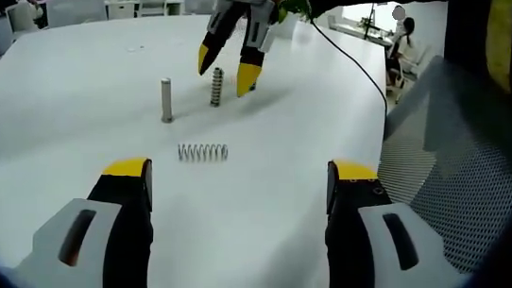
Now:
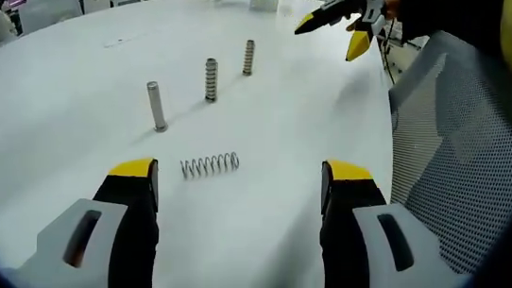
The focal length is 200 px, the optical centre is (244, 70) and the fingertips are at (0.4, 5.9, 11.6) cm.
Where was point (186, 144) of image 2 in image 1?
[187, 135]
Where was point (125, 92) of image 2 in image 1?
[138, 90]
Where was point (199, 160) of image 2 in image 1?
[195, 145]
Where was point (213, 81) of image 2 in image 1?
[219, 88]
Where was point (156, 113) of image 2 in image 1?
[165, 106]
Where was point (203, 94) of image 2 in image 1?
[209, 99]
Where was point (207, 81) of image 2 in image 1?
[213, 87]
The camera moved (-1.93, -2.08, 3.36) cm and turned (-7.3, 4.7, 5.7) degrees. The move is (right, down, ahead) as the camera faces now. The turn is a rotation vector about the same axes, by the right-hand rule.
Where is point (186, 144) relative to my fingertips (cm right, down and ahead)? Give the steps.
In image 1: (187, 135)
Lens distortion: small
With the camera's turn undone = (187, 135) rotated by (7.3, -4.7, -5.7) degrees = (177, 115)
Shift in y = 115 - 144 = -29 px
Pixels from centre = 115 - 70 = 45 px
Depth = (focal length * move down - pixels from centre * move ahead) / shift = (200 * (-2.08) - 45 * 3.36) / (-29) = (-416 - 151.2) / (-29) = -567.2 / (-29) = 19.6 cm
Right of the camera: about -6.1 cm
Down from the camera: about 7.9 cm
Offset = (right, down, depth) - fingertips = (-6.1, 7.9, 19.6) - (0.4, 5.9, 11.6) = (-6.5, 2.0, 8.0) cm
Between the fingers? no
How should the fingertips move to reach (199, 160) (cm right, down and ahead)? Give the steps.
In image 1: (195, 145)
Lens distortion: small
With the camera's turn undone = (195, 145) rotated by (7.3, -4.7, -5.7) degrees = (186, 124)
Shift in y = 124 - 160 = -36 px
Pixels from centre = 124 - 70 = 54 px
Depth = (focal length * move down - pixels from centre * move ahead) / shift = (200 * (-2.08) - 54 * 3.36) / (-36) = (-416 - 181.44) / (-36) = -597.44 / (-36) = 16.6 cm
Right of the camera: about -4.0 cm
Down from the camera: about 8.1 cm
Offset = (right, down, depth) - fingertips = (-4.0, 8.1, 16.6) - (0.4, 5.9, 11.6) = (-4.4, 2.2, 5.0) cm
Between the fingers? no
